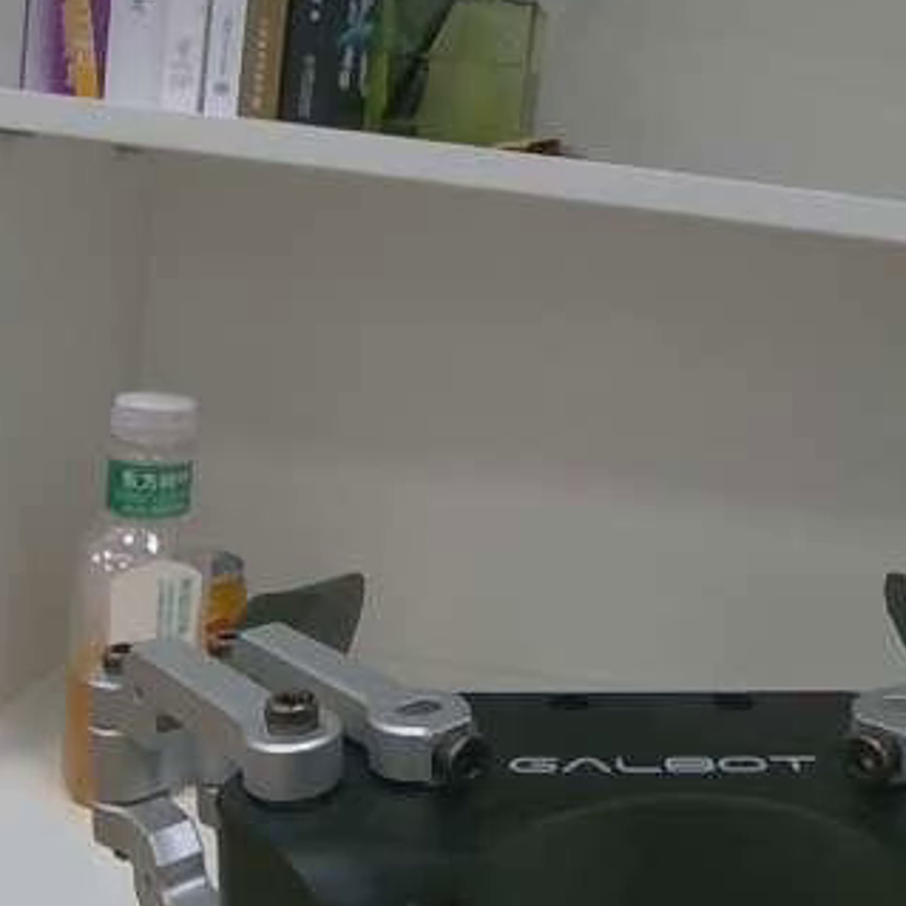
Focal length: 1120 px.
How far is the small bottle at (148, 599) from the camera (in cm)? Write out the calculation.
Physical span ≈ 6.0 cm
Edges: (76, 594), (200, 604)
Span in the image = √((200 − 76)² + (604 − 594)²) = 124 px
Depth = focal length × physical span ÷ span in the image = 1120 × 6.0 ÷ 124 = 54.2 cm
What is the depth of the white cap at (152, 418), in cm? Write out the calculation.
Physical span ≈ 3.9 cm
Edges: (112, 418), (194, 418)
Span in the image = 194 − 112 = 82 px
Depth = focal length × physical span ÷ span in the image = 1120 × 3.9 ÷ 82 = 53.3 cm
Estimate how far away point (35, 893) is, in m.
0.483
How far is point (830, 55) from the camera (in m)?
0.738
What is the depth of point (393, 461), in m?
0.775
